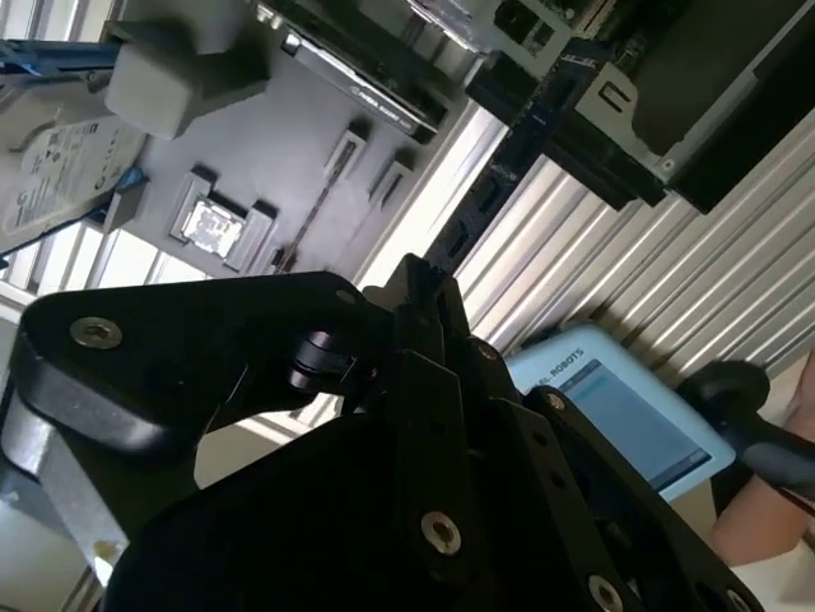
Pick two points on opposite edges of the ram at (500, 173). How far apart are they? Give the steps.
Physical span: about 7.1 cm
Edge pixels: (434, 265), (595, 42)
Span in pixels = sqrt((595 - 434)^2 + (265 - 42)^2) = 275 px
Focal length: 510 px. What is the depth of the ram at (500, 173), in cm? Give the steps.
Depth = focal length * physical span / span in pixels = 510 * 7.1 / 275 = 13.2 cm
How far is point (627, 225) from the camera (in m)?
0.372
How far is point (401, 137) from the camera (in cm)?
33.5
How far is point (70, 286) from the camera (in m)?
0.404
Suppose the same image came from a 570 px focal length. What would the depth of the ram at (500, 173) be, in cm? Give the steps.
Depth = focal length * physical span / span in pixels = 570 * 7.1 / 275 = 14.7 cm
